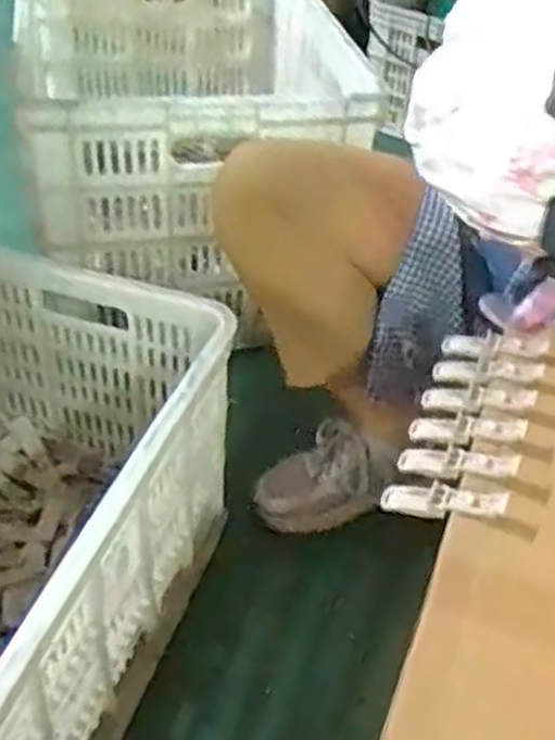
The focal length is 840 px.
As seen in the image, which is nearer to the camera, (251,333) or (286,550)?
(286,550)

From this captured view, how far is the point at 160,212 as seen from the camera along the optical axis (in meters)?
1.13

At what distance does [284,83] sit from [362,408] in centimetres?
84.4

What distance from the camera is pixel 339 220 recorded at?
2.948 feet

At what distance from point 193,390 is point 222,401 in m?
0.12

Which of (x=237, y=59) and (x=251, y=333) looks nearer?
(x=251, y=333)

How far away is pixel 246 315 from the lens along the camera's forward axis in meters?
1.25

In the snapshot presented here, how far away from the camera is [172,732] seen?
81.8 centimetres

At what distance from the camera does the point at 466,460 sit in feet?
2.19

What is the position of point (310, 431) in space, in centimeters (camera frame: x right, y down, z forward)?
(4.1, 7.5, 104.2)

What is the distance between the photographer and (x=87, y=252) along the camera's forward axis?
1142mm

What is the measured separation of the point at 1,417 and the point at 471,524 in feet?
2.15

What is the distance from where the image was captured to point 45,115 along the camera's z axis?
1006 millimetres

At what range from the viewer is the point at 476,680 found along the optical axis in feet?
1.74

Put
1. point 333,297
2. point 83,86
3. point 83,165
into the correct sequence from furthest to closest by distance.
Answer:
point 83,86 > point 83,165 > point 333,297

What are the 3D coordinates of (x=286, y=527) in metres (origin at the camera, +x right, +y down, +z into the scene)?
(0.012, 0.189, 1.032)

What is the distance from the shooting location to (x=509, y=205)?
26.07 inches

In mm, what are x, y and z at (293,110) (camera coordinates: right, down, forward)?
(21, -339, 1080)

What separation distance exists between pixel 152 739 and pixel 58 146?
26.43 inches

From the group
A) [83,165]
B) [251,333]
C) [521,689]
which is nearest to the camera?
[521,689]

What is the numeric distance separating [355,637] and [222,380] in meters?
0.35

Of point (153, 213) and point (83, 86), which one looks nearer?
point (153, 213)

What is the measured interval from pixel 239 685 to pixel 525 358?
0.45m
